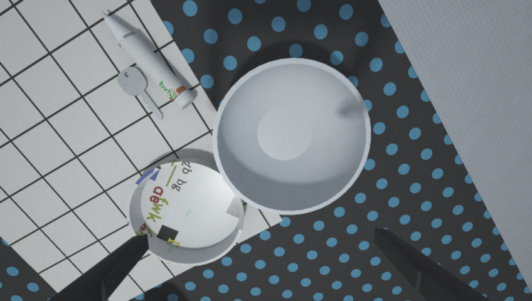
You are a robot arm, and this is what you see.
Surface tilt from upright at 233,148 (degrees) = 39 deg
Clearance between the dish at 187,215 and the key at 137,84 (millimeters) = 37 millimeters
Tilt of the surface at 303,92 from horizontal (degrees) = 38 deg
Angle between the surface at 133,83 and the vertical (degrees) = 90 deg
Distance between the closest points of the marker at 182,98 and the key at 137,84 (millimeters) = 5 millimeters
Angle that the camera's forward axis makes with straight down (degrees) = 14 deg
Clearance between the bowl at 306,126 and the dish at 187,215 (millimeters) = 12 millimeters
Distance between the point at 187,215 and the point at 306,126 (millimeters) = 146 millimeters
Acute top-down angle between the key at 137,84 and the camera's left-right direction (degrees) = 58 deg
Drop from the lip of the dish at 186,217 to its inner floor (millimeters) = 17 millimeters
